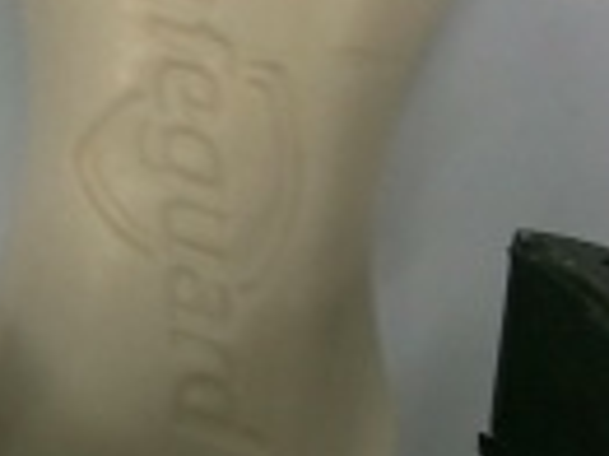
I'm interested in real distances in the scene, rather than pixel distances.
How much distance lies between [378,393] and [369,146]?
0.095 ft

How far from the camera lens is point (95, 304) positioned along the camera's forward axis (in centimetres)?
10.9

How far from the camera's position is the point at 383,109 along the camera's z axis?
0.117 m

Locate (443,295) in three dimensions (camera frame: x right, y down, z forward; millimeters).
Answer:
(18, 9, 144)

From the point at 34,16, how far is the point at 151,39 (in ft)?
0.052

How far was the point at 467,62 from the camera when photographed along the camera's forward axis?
5.55 inches

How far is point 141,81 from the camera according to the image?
0.107 m

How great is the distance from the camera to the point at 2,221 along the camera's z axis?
133 mm

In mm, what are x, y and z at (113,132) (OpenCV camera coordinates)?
(-21, -10, 108)

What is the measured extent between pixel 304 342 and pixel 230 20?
0.117 feet

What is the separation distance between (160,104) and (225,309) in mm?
23

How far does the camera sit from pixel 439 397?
14.5 cm

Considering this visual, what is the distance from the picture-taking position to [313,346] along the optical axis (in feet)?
0.371

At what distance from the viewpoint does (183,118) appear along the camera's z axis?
10.8 centimetres

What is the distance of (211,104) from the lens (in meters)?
0.108

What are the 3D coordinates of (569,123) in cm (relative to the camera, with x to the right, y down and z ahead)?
(3.5, -1.4, 14.4)
